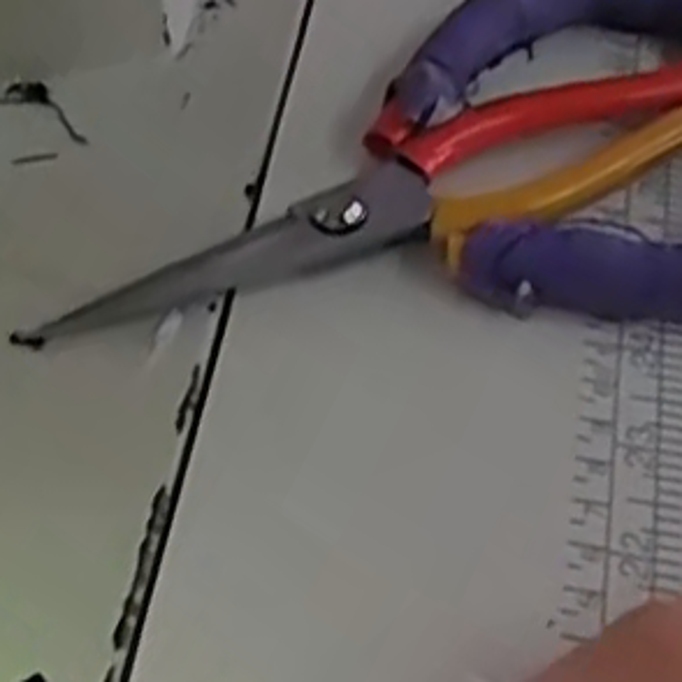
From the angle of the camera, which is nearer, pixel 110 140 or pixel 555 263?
pixel 555 263

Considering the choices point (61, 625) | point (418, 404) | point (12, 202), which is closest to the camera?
point (61, 625)

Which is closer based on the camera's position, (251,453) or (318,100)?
(251,453)

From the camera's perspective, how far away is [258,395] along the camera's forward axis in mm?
291

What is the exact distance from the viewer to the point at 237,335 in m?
0.30

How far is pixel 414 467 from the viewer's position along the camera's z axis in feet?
0.92

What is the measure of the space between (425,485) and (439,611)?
0.090 ft

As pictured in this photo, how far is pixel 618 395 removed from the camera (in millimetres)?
297

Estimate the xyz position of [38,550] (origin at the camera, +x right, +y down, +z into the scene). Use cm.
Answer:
(-6.0, 4.2, 26.9)

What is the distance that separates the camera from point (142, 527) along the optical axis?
10.80 inches

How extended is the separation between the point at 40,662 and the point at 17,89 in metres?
0.15

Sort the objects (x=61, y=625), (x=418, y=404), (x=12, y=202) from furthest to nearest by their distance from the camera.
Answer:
(x=12, y=202) > (x=418, y=404) > (x=61, y=625)

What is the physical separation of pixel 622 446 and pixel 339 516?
0.06 m

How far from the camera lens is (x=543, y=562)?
275mm

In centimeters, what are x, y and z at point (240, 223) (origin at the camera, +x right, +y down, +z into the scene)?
(-2.4, -2.8, 32.2)

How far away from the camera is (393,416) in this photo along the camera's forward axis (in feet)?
0.94

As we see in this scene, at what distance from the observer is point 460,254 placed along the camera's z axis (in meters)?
0.31

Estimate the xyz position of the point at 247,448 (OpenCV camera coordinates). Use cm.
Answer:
(-2.0, 2.3, 28.5)

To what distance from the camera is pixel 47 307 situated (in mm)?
304

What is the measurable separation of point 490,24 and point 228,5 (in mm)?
72

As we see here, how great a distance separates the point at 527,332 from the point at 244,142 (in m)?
0.09

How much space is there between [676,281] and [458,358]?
0.05m

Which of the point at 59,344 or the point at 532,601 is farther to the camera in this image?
the point at 59,344
